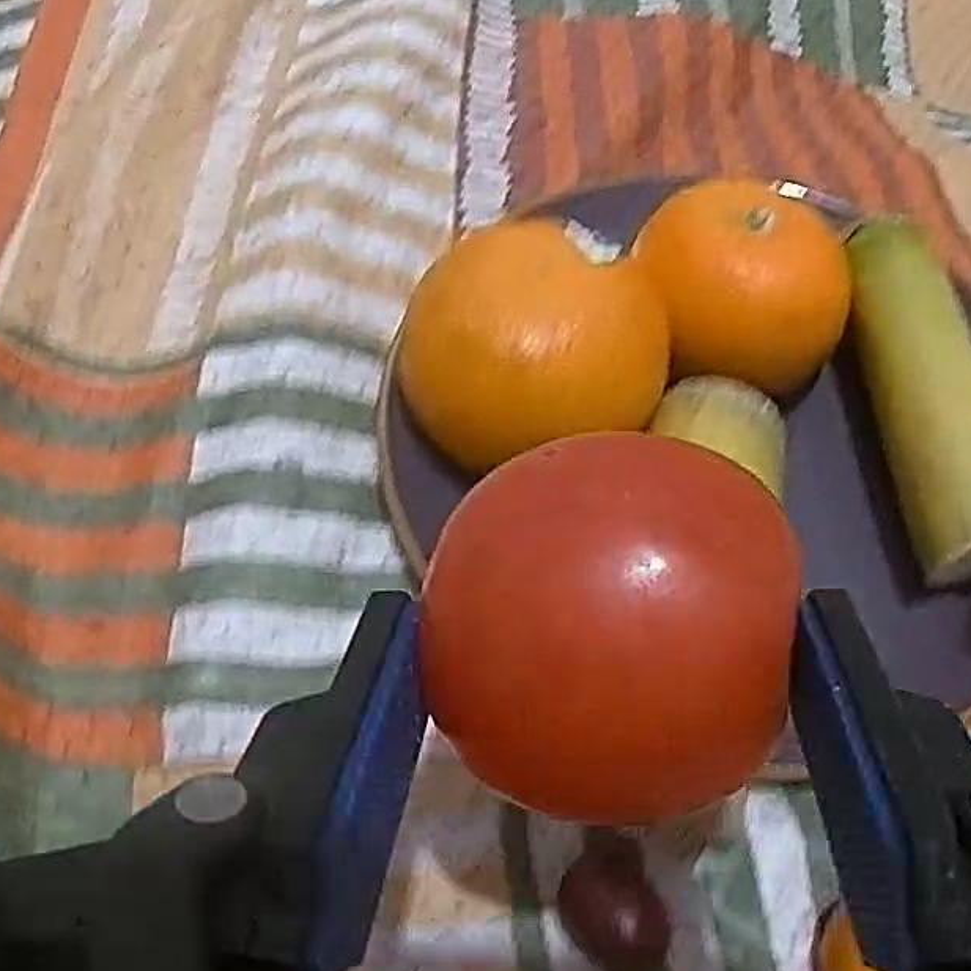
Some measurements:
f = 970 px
open gripper how much for the red tomato at pixel (608, 601)? No need to be exact.
Answer:
about 4 centimeters
how far is the dark plate at pixel (948, 644) from the red tomato at pixel (608, 601) in real life
No need to be exact.
Answer:
about 16 centimeters
